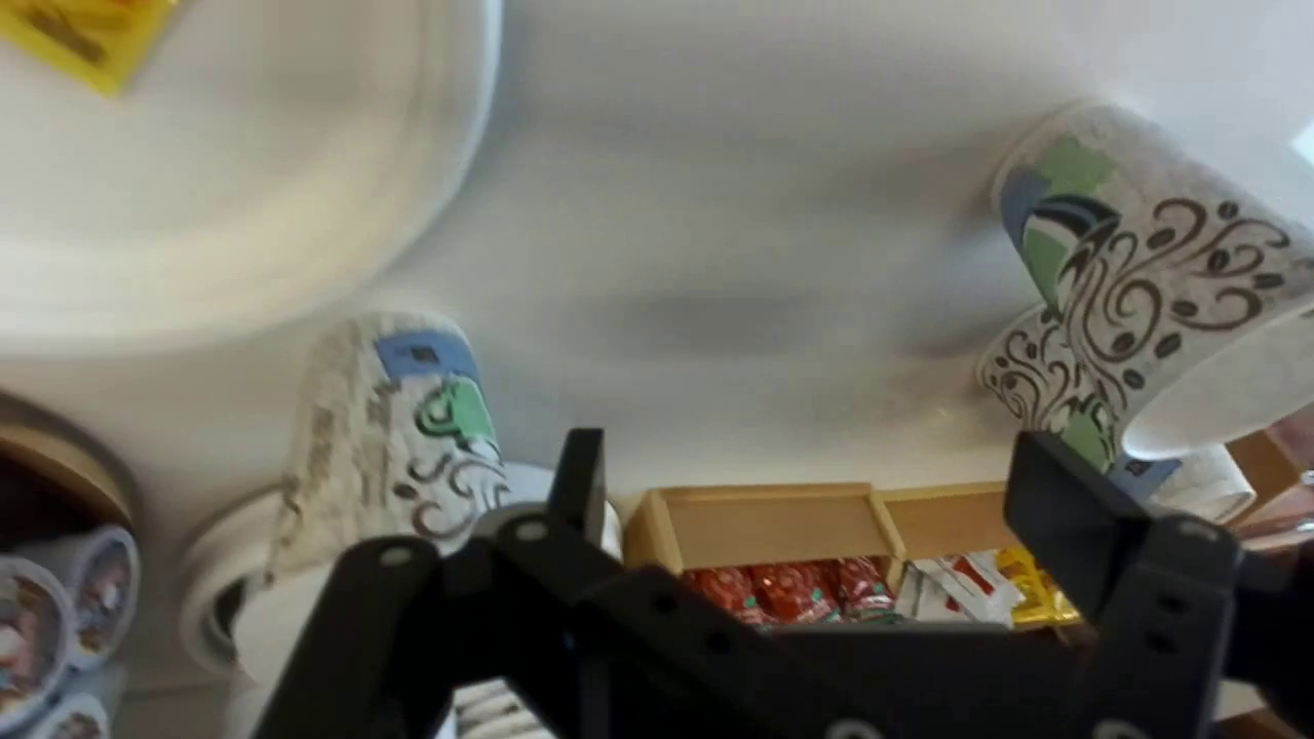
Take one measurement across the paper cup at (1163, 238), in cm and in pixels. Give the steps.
Actual size ≈ 12.4 cm
Edges: (1092, 105), (1263, 426)
Size in pixels = sqrt((1263 - 1092)^2 + (426 - 105)^2) = 364 px
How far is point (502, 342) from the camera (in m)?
0.297
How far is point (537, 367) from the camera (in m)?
0.313
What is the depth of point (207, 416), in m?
0.288
